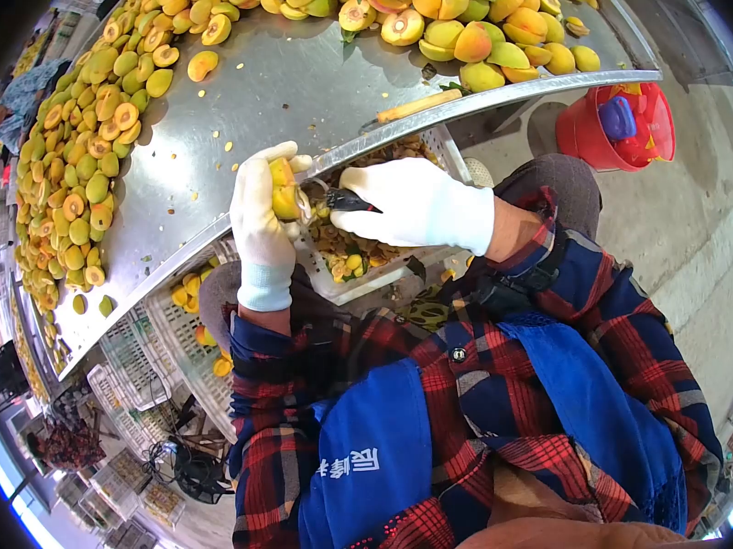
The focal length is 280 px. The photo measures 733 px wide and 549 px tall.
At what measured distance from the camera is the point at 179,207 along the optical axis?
1.322 ft

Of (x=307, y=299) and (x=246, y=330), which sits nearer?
(x=246, y=330)

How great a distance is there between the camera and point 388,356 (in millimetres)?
326

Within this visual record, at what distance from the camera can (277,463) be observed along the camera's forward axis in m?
0.20

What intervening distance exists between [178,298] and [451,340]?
767mm

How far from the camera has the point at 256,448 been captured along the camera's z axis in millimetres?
224

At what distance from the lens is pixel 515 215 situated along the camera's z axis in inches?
8.72

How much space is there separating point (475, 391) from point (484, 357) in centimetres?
5.2

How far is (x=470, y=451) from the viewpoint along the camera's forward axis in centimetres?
14.6

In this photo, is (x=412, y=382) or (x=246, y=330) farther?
(x=246, y=330)

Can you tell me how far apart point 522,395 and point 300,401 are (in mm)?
264

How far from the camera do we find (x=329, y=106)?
13.47 inches

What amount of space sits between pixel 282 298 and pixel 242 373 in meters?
0.10

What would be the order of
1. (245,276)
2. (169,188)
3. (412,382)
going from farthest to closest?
(169,188)
(245,276)
(412,382)

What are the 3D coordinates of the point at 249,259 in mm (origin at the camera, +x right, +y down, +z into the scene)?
(-107, -14, 241)

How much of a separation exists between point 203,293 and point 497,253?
1.137 feet

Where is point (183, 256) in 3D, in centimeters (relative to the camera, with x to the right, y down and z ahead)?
(-27.8, -3.0, 36.2)

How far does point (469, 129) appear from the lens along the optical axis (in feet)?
2.15

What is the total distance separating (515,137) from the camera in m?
0.64

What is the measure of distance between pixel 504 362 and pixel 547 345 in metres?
0.04

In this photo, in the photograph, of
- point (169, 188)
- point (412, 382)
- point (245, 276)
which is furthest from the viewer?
point (169, 188)

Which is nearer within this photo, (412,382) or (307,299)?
(412,382)

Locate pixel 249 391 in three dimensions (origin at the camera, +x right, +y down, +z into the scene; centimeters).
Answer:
(-13.4, 13.1, 27.9)
